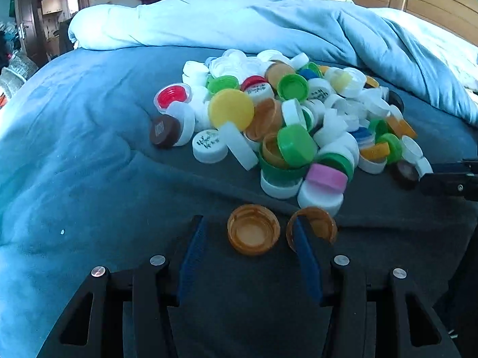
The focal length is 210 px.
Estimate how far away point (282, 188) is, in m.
0.137
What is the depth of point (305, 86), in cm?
17.9
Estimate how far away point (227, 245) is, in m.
0.117
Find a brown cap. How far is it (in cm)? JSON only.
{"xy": [165, 132], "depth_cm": 16.6}
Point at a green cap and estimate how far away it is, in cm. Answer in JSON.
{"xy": [296, 146], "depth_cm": 13.2}
